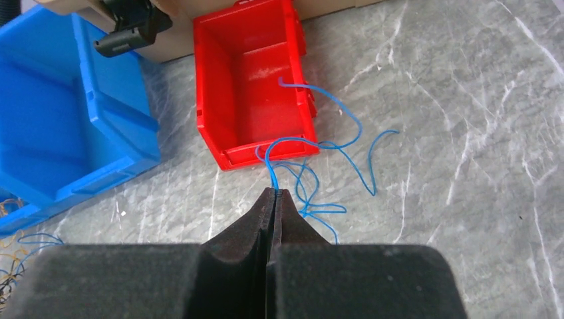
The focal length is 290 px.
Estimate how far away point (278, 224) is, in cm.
9.5
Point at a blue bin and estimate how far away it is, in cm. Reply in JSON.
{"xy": [79, 127], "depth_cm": 45.4}
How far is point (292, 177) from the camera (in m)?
0.35
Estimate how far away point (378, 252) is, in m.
0.03
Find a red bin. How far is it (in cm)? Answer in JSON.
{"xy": [253, 112], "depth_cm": 38.2}
